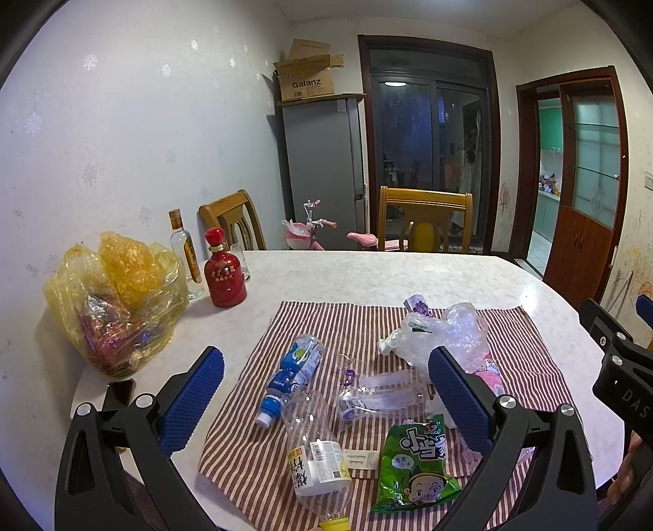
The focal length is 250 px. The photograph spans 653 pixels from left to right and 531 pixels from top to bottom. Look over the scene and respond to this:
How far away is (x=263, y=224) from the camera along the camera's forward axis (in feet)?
5.32

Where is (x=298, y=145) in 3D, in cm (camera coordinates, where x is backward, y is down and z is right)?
(-170.8, -98.6, -20.3)

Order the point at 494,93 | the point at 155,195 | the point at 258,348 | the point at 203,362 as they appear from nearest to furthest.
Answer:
1. the point at 203,362
2. the point at 258,348
3. the point at 155,195
4. the point at 494,93

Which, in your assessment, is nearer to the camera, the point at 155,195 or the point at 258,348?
the point at 258,348

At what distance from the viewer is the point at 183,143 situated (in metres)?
0.78

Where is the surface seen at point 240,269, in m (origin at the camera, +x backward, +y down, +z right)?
(-0.603, -0.018, -0.212)

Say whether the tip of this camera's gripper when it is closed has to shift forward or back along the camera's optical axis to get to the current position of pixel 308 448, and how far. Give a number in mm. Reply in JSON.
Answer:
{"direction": "forward", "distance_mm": 95}

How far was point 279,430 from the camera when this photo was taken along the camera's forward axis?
0.990ft

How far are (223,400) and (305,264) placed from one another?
514 mm

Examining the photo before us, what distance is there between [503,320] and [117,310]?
0.84 m

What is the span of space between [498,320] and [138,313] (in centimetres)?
78.6

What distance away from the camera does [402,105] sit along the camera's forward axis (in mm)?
2104

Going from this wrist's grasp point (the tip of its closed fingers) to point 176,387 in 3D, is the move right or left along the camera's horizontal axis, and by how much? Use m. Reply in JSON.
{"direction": "left", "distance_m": 0.056}

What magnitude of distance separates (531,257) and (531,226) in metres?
0.46

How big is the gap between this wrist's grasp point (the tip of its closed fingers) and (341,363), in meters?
0.31

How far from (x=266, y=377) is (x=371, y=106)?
2.58m

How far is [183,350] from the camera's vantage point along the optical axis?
456mm

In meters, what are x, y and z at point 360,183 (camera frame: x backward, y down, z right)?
(-1.806, -0.707, 0.266)

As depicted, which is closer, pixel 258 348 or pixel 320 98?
pixel 258 348

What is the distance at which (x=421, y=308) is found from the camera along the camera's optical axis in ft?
1.44

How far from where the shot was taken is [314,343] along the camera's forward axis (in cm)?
39.8

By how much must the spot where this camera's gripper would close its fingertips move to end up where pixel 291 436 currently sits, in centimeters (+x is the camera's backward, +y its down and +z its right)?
(-13.8, 16.5, -4.2)

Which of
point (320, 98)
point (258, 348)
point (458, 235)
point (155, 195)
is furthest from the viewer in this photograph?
point (458, 235)

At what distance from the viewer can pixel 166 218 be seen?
0.76 m

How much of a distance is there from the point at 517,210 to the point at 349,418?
3.05 m

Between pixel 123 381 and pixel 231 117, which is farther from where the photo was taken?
pixel 231 117

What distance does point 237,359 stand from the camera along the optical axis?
0.43 m
